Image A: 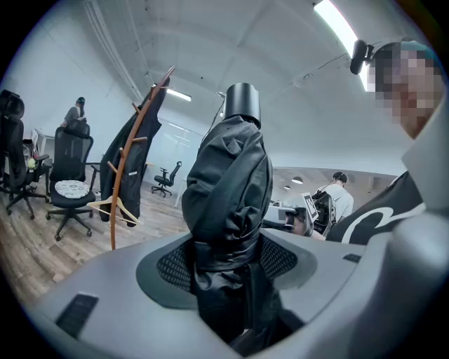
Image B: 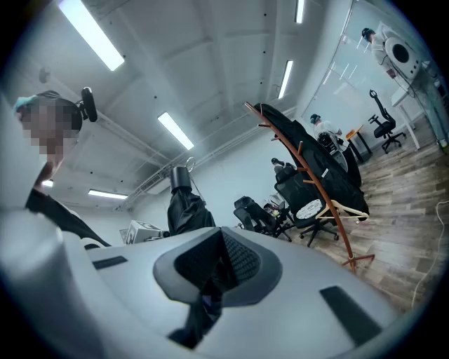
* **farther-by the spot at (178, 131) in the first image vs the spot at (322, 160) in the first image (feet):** 4.7
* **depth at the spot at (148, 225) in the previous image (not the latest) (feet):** 4.8
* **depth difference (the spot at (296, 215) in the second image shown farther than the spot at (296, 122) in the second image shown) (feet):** 2.5
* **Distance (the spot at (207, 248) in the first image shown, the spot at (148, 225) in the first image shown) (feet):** 6.6
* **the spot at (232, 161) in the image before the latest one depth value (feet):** 0.3
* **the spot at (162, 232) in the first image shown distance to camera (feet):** 4.8
